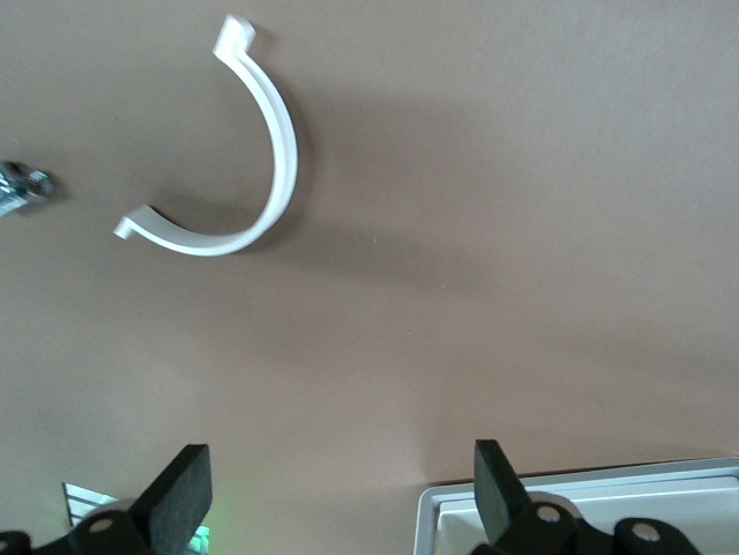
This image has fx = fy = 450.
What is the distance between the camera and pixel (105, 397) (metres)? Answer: Pixel (105, 397) sits about 0.474 m away.
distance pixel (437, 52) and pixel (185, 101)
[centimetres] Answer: Approximately 18.2 cm.
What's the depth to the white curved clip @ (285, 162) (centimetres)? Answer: I'd estimate 30.7 cm.
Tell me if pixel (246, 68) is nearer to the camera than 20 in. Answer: Yes.
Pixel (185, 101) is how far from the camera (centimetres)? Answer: 32.2 cm or so.
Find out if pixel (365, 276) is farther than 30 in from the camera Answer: No.
